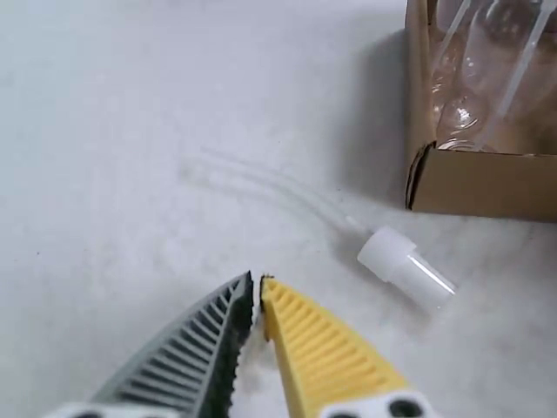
What is the direct line distance between the box wall @ [484, 178] and point [155, 373]?
[A] 0.15 metres
[B] 0.08 metres
[A] 0.15 metres

Say which is more distant from the camera: point [155, 373] or point [462, 401].
[A] point [462, 401]
[B] point [155, 373]
[A] point [462, 401]

Let me know the depth of the box wall @ [484, 178].
[A] 0.17 metres
[B] 0.11 metres
[A] 0.17 metres

From the camera's point of view, which is nearer: point [356, 193] or point [297, 394]?
[A] point [297, 394]
[B] point [356, 193]
[A] point [297, 394]

